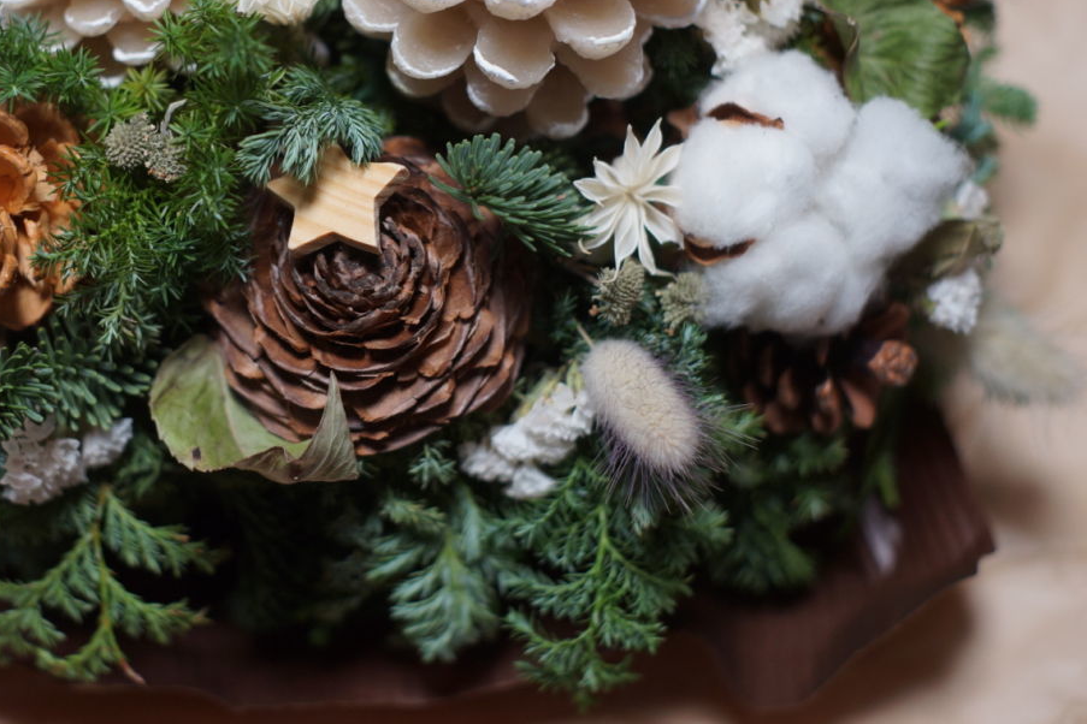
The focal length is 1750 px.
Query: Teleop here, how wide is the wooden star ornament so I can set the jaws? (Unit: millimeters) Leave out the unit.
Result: 24
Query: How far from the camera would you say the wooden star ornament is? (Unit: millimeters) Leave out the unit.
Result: 331
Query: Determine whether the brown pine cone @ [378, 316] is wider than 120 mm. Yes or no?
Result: No.
